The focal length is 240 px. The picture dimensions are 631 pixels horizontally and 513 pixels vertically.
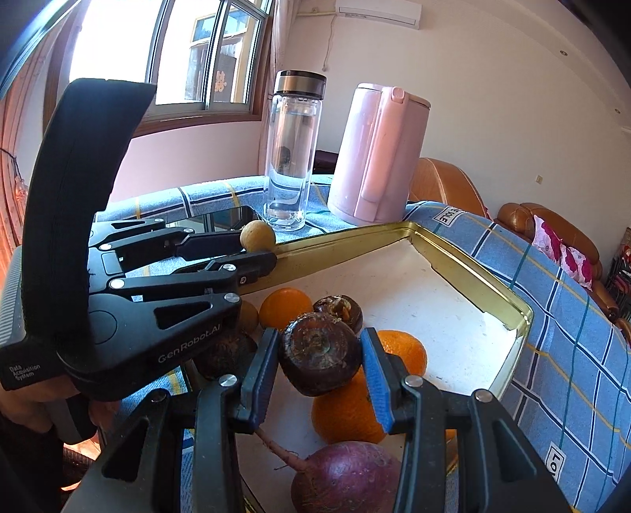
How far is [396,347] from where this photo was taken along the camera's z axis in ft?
0.460

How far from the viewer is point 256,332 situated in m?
0.172

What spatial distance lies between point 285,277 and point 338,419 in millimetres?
143

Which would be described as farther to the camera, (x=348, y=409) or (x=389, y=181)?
(x=389, y=181)

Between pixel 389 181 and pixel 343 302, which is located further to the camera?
pixel 389 181

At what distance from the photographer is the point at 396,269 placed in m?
0.270

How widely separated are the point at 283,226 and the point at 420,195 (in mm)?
1277

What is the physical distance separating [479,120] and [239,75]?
2.259 metres

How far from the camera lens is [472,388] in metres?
0.154

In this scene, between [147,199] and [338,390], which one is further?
[147,199]

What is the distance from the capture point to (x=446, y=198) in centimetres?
105.7

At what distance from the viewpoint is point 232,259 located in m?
0.135

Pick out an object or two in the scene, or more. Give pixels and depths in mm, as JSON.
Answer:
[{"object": "dark chestnut", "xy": [320, 353], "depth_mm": 106}, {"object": "purple root", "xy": [347, 478], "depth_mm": 64}]

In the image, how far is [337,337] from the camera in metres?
0.109

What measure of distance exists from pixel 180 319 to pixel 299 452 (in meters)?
0.098

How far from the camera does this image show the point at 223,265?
0.417 ft

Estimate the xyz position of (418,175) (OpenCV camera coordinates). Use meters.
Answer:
(0.655, -0.631, 1.399)

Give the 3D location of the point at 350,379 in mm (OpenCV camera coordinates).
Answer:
(15, 52, 107)
